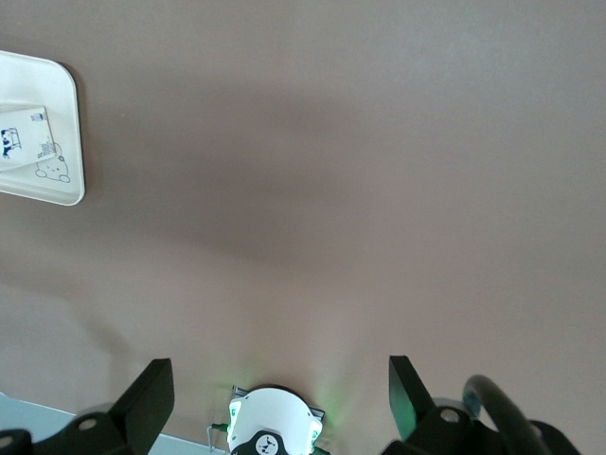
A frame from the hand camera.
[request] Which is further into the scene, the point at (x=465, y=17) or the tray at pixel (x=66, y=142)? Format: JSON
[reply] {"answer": "tray at pixel (x=66, y=142)"}
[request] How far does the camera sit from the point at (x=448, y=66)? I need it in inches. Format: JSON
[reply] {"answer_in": 17.6}
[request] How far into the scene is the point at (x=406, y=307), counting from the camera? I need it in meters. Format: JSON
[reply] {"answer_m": 0.591}
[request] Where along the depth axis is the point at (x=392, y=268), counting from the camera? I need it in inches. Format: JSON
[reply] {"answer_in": 22.3}
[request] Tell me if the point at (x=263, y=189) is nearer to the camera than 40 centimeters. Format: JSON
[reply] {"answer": false}
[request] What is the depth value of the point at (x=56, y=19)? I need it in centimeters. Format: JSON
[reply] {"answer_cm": 49.1}
